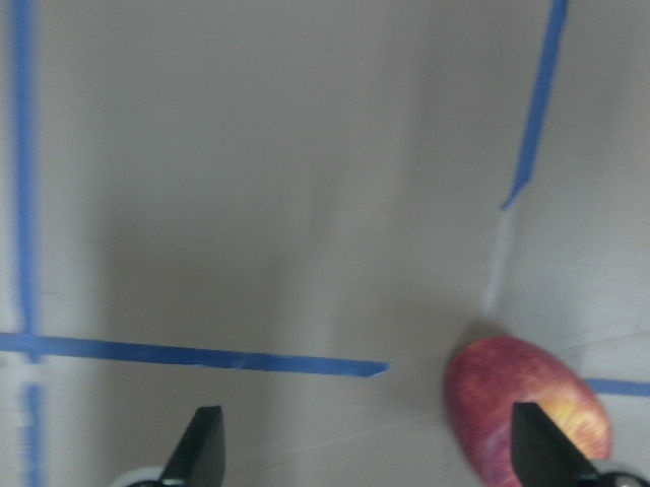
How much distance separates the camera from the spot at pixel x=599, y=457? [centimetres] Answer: 22.7 centimetres
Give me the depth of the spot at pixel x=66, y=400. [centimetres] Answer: 24.6 centimetres
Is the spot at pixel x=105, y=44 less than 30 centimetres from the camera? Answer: yes
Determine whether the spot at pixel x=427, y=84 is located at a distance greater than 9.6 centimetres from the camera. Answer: yes
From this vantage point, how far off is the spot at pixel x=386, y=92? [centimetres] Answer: 23.6 centimetres
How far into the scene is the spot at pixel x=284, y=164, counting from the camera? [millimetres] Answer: 236 millimetres
